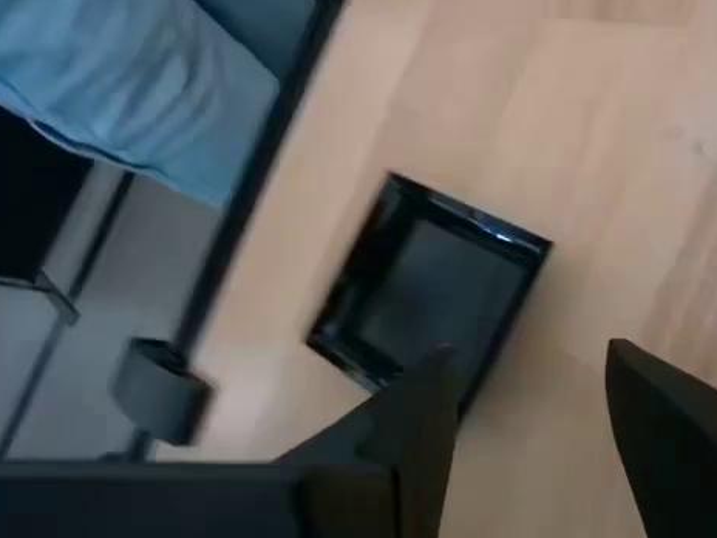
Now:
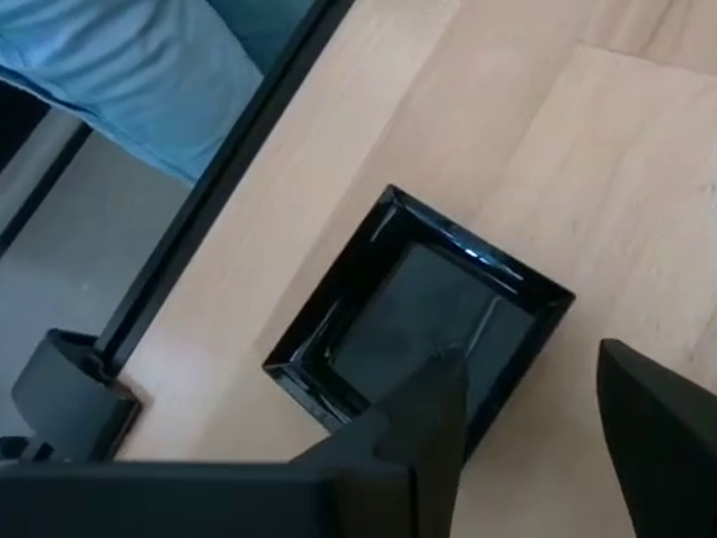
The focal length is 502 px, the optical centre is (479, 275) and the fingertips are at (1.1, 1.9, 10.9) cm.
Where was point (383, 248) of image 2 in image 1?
[392, 229]
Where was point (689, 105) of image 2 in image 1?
[651, 58]
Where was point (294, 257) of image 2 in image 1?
[319, 248]
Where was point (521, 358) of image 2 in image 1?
[512, 309]
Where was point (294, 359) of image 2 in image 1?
[329, 333]
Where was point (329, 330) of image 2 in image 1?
[357, 304]
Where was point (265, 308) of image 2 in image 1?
[300, 294]
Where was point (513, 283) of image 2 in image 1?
[504, 242]
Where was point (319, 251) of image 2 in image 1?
[336, 240]
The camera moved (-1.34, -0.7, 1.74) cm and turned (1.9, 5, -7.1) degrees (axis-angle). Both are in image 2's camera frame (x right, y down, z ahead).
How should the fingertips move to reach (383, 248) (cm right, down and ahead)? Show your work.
In image 1: (392, 229)
Lens distortion: small
Corrected for the turn = (392, 229) rotated by (-1.9, -5, 7.1) degrees = (352, 232)
Disparity in x = 352 − 383 = -31 px
Pixels from centre = 352 − 479 = -127 px
Depth = (focal length × move right − pixels from centre × move ahead) ÷ disparity = (502 × (-1.34) − (-127) × 1.74) ÷ (-31) = (-672.68 − (-220.98)) ÷ (-31) = -451.7 ÷ (-31) = 14.6 cm
Right of the camera = (x − centre x) × depth ÷ focal length = (383 − 479) × 14.6 ÷ 502 = -2.8 cm
Down from the camera = (y − centre y) × depth ÷ focal length = (248 − 275) × 14.6 ÷ 502 = -0.8 cm
Offset = (right, down, depth) − fingertips = (-2.8, -0.8, 14.6) − (1.1, 1.9, 10.9) = (-3.9, -2.7, 3.7) cm
Between the fingers? no
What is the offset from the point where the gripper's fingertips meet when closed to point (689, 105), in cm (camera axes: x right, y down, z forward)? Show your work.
In image 1: (651, 58)
Lens distortion: small
Corrected for the turn = (651, 58) rotated by (-1.9, -5, 7.1) degrees = (625, 102)
Disparity in x = 625 − 689 = -64 px
Pixels from centre = 625 − 479 = 146 px
Depth = (focal length × move right − pixels from centre × move ahead) ÷ disparity = (502 × (-1.34) − 146 × 1.74) ÷ (-64) = (-672.68 − 254.04) ÷ (-64) = -926.72 ÷ (-64) = 14.5 cm
Right of the camera = (x − centre x) × depth ÷ focal length = (689 − 479) × 14.5 ÷ 502 = 6.1 cm
Down from the camera = (y − centre y) × depth ÷ focal length = (105 − 275) × 14.5 ÷ 502 = -4.9 cm
Offset = (right, down, depth) − fingertips = (6.1, -4.9, 14.5) − (1.1, 1.9, 10.9) = (5.0, -6.8, 3.6) cm
Between the fingers? no
